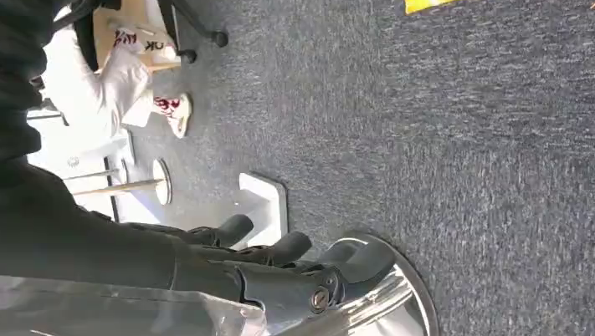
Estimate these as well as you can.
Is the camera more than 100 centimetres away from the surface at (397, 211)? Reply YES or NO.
NO

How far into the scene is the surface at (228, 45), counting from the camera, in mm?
The surface at (228, 45) lies at roughly 1404 millimetres from the camera.

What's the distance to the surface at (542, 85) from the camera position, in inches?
The camera sees the surface at (542, 85) at a depth of 21.8 inches.

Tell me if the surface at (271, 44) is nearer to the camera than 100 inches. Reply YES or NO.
YES

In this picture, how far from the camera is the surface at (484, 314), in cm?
Looking through the camera, the surface at (484, 314) is about 70.1 centimetres away.

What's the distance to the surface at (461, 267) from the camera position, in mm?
Seen from the camera, the surface at (461, 267) lies at a depth of 725 millimetres.

